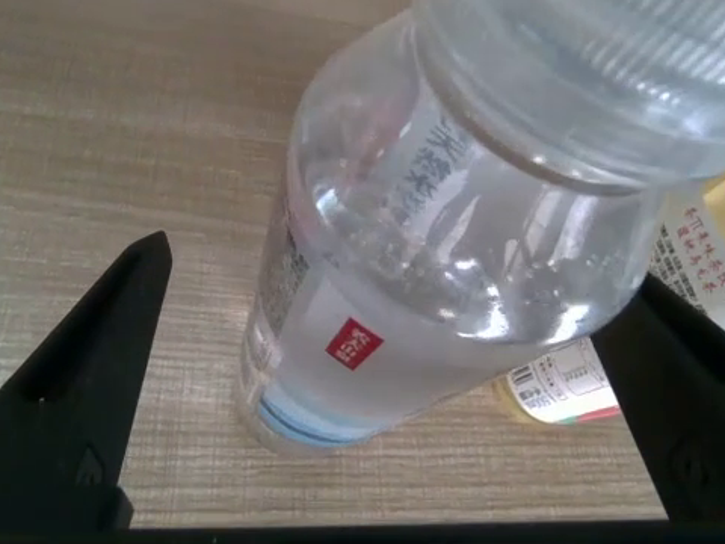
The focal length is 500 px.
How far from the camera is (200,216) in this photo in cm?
22.9

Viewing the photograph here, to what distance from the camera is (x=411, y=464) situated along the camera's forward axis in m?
0.210

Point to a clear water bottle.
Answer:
[476,166]

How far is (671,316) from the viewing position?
3.58 inches

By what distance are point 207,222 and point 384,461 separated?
0.435ft

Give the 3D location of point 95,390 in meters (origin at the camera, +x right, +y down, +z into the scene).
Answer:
(-0.044, 0.019, 0.077)

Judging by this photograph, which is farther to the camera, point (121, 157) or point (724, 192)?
point (121, 157)

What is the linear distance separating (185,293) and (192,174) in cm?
6.3

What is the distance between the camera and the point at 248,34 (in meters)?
0.285

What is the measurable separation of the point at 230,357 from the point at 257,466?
0.045 m

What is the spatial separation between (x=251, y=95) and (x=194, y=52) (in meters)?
0.042

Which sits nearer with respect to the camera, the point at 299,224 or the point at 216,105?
the point at 299,224

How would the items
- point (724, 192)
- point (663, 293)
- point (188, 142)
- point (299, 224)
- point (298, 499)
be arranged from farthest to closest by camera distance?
point (188, 142) > point (298, 499) > point (724, 192) > point (663, 293) > point (299, 224)

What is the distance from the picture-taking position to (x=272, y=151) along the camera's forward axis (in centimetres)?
25.6

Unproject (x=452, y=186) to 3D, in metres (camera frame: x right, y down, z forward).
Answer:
(0.010, -0.010, 0.057)

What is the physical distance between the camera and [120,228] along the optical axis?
0.214 metres

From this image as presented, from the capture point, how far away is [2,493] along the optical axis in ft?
0.191

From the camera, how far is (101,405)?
7.9cm
